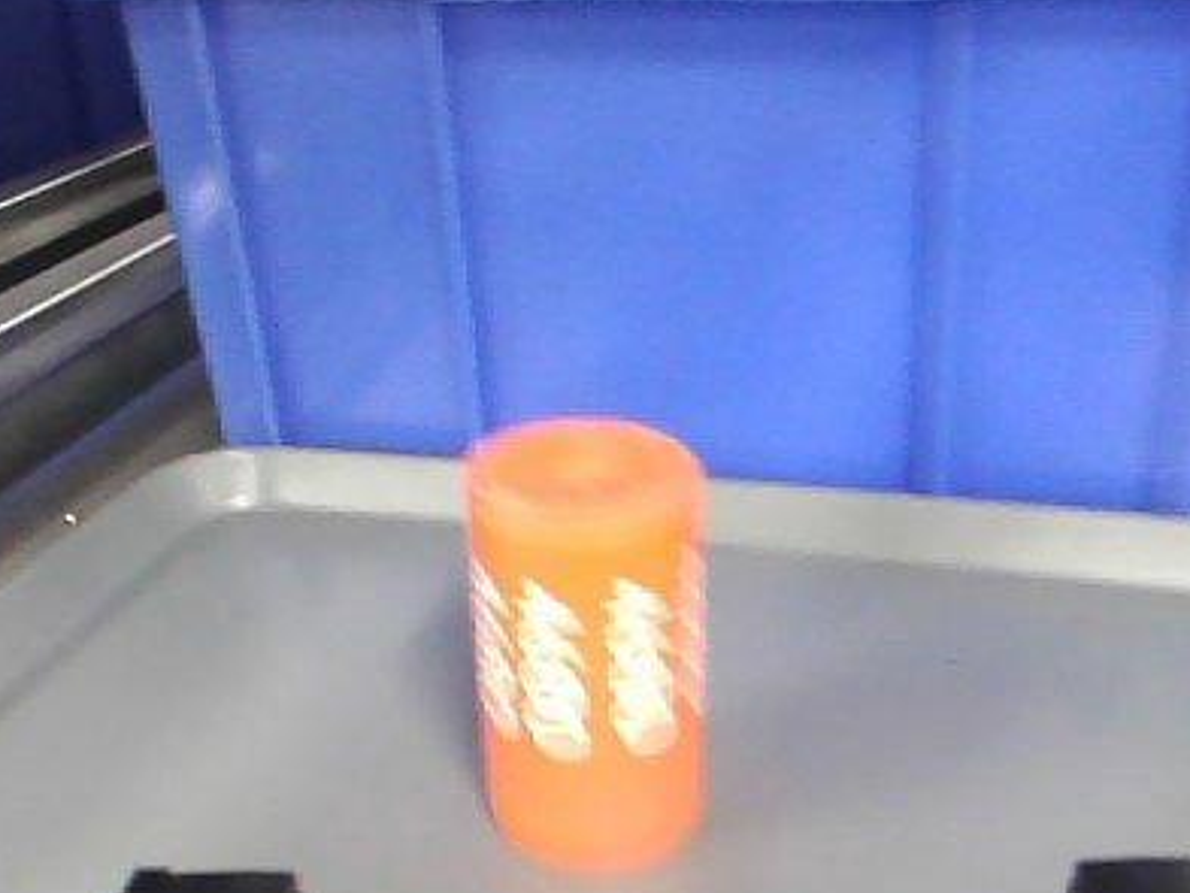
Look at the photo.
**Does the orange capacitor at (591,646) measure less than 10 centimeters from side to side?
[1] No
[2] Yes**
[2]

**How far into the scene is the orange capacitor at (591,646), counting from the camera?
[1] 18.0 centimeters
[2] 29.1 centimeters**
[2]

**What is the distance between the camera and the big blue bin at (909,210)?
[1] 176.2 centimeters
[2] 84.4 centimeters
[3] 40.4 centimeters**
[3]

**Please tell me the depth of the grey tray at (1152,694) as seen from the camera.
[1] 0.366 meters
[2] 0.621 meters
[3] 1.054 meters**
[1]

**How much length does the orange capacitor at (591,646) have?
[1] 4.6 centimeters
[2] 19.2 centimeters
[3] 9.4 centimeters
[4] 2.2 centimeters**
[3]

